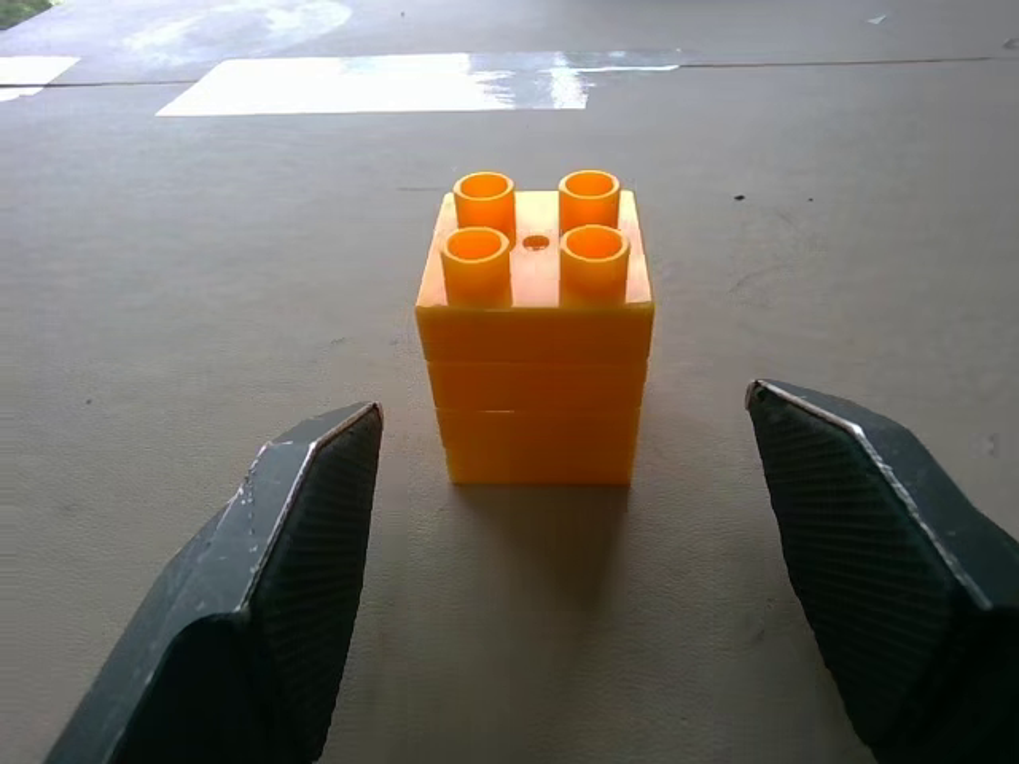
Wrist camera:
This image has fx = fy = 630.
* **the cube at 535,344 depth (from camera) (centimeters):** 9.5
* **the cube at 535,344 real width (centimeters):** 3.5
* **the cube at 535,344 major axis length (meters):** 0.054
